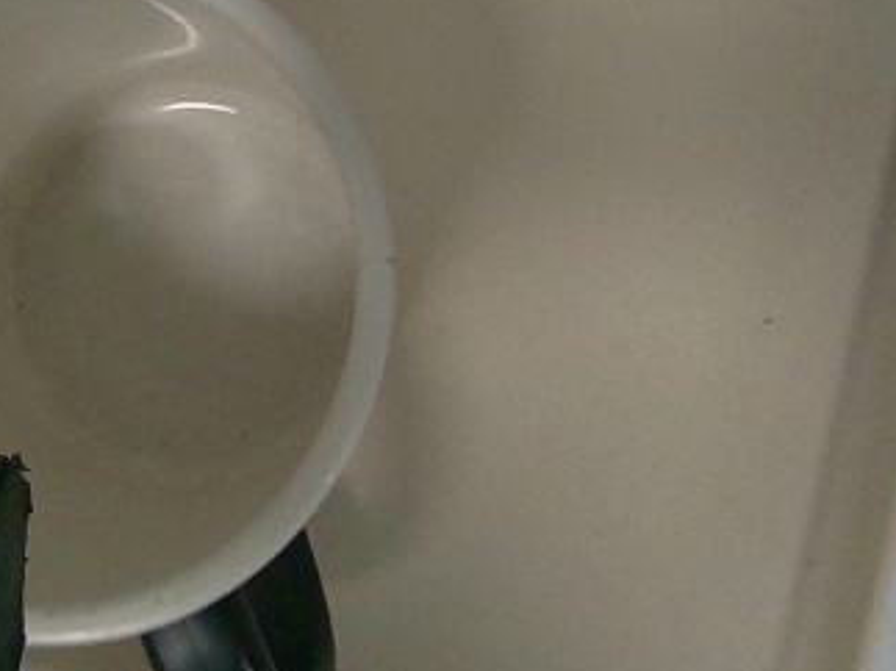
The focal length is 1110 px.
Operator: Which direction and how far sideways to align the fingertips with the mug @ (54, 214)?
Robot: 69 mm left
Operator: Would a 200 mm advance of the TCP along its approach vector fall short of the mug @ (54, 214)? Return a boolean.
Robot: false
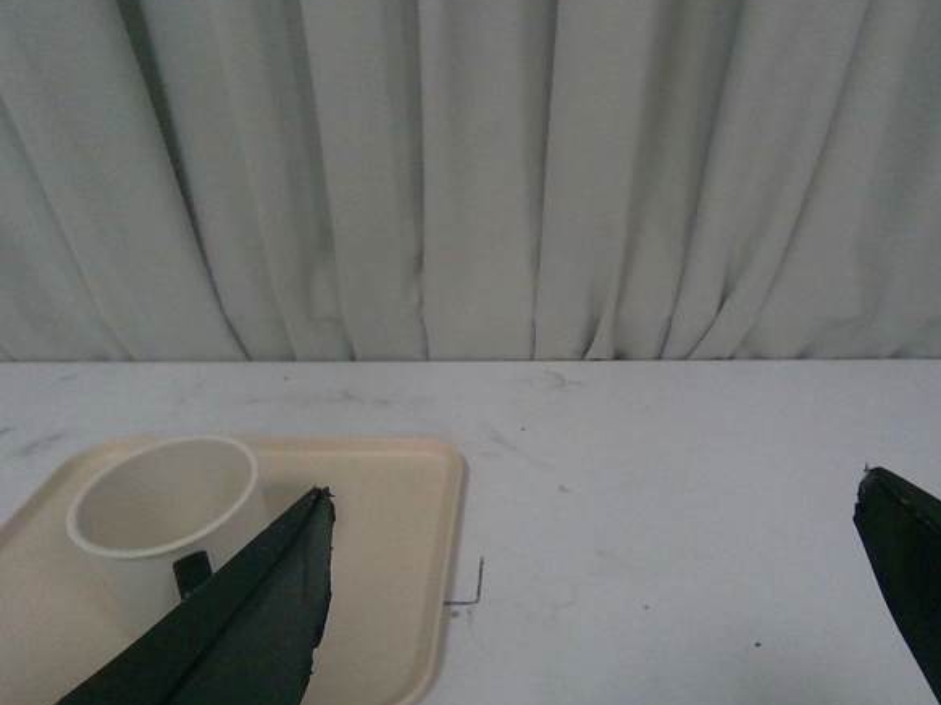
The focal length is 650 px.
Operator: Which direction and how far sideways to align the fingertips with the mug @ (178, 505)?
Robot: 224 mm left
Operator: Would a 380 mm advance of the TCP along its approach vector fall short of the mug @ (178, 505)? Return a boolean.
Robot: false
